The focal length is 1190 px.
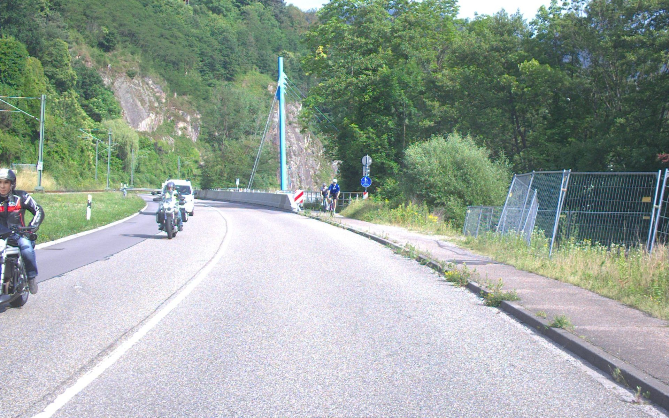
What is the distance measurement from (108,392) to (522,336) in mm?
5118

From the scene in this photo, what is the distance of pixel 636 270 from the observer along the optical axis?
17013 mm

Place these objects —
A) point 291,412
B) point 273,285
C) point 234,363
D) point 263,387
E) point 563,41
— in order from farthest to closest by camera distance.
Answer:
point 563,41 → point 273,285 → point 234,363 → point 263,387 → point 291,412

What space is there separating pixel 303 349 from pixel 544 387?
2880mm

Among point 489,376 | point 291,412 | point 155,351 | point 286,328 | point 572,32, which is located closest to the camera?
point 291,412

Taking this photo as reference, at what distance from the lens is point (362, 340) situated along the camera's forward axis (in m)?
12.0

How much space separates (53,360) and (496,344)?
424 centimetres

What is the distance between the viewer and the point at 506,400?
339 inches

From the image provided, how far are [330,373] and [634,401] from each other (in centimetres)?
249

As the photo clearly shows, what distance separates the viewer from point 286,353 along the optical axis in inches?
432

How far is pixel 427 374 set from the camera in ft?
32.2

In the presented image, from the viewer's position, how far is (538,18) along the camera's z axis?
68175mm

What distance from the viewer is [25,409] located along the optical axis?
8.17 metres

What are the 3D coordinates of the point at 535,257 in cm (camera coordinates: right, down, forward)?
(373, 97, 2190)

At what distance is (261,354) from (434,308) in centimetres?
459

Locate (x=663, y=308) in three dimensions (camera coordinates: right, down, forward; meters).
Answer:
(3.88, 1.21, 14.00)

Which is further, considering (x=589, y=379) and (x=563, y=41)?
(x=563, y=41)

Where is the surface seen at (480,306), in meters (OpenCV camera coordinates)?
(1.93, 1.31, 15.54)

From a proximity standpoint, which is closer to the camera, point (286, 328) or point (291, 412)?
point (291, 412)

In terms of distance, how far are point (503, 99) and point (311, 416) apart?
196 feet

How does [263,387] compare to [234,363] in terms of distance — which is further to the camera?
[234,363]

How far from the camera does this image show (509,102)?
216ft

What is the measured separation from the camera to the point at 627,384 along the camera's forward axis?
9.29 meters
